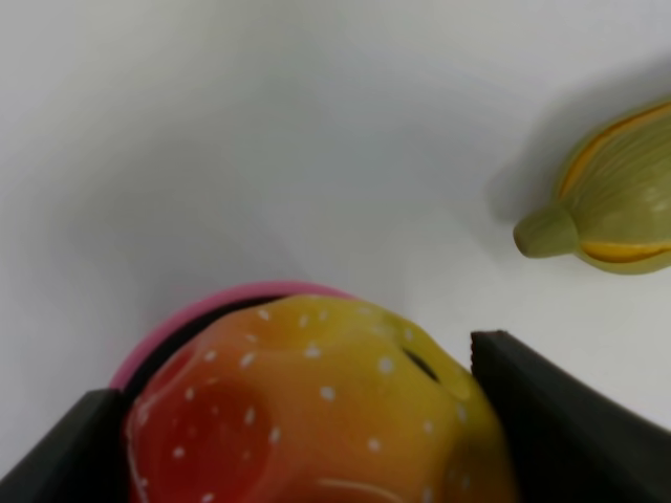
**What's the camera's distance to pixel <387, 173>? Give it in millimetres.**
Around 206 mm.

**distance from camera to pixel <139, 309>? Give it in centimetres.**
The depth is 19 cm.

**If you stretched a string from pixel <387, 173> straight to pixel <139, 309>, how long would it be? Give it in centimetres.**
Roughly 9 cm.

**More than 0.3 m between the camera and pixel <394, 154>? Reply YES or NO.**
NO

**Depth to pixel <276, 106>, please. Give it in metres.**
About 0.20 m from the camera.

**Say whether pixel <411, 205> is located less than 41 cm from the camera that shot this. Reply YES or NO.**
YES

